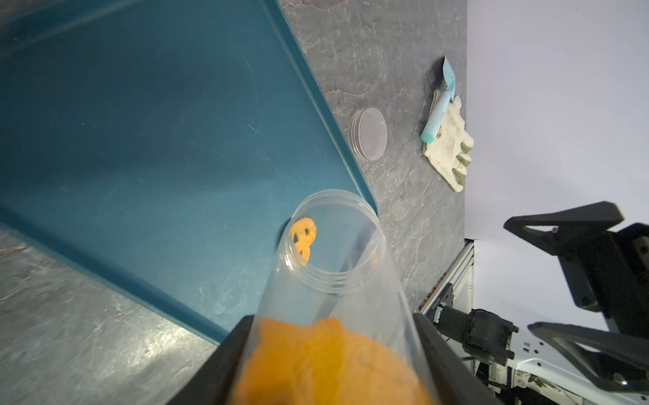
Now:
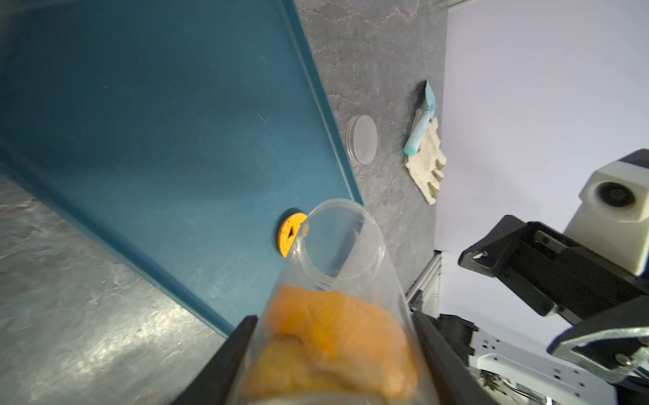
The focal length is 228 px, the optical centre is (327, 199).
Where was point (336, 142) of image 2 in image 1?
[339, 141]
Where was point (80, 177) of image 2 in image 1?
[69, 214]
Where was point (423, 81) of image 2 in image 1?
[440, 58]
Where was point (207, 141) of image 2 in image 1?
[195, 160]
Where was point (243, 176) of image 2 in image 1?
[238, 190]
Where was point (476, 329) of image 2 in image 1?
[515, 329]
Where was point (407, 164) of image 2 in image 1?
[425, 152]
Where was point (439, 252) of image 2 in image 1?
[471, 241]
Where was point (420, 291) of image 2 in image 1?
[450, 284]
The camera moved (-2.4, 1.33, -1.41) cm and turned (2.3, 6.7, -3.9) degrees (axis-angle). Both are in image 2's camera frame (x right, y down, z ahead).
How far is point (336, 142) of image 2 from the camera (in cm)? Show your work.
In image 1: (339, 141)
Lens distortion: small
Without the rotation = (339, 141) rotated by (-2.3, -6.7, 3.9) degrees = (316, 151)
Parallax in x = 316 − 336 = -20 px
Pixels from centre = 316 − 327 = -11 px
Depth = (focal length × move right − pixels from centre × move ahead) ÷ parallax = (228 × (-2.4) − (-11) × (-1.41)) ÷ (-20) = (-547.2 − 15.51) ÷ (-20) = -562.71 ÷ (-20) = 28.1 cm
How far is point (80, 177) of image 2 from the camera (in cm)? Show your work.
In image 1: (69, 214)
Lens distortion: small
Without the rotation = (69, 214) rotated by (-2.3, -6.7, 3.9) degrees = (-3, 205)
Parallax in x = -3 − 80 = -83 px
Pixels from centre = -3 − 327 = -330 px
Depth = (focal length × move right − pixels from centre × move ahead) ÷ parallax = (228 × (-2.4) − (-330) × (-1.41)) ÷ (-83) = (-547.2 − 465.3) ÷ (-83) = -1012.5 ÷ (-83) = 12.2 cm
